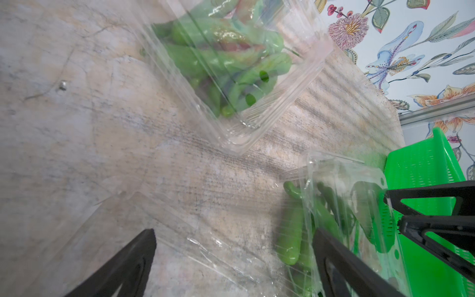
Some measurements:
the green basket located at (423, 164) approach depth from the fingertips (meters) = 0.197
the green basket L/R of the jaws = right
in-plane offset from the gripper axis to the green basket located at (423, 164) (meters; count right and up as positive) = (0.349, -0.082)
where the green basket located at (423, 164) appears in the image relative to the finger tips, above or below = above
